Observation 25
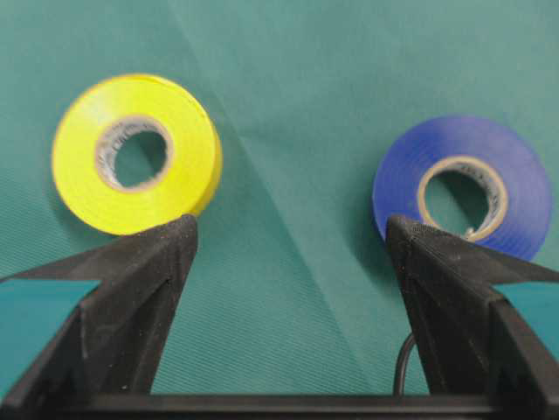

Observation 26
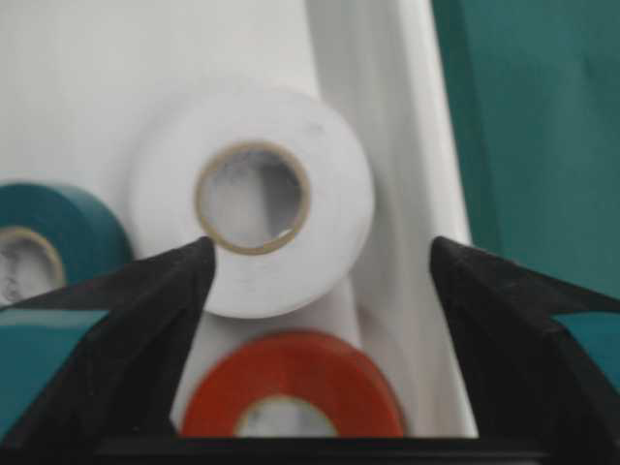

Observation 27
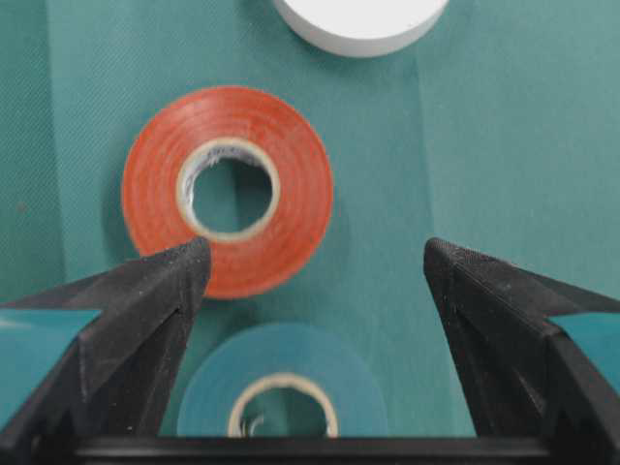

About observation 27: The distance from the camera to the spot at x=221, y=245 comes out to 21.2 cm.
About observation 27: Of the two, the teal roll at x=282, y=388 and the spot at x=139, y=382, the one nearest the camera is the spot at x=139, y=382.
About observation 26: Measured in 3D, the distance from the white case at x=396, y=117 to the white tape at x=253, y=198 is 5.3 cm.
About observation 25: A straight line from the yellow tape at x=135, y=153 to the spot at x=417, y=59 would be 14.4 cm long.
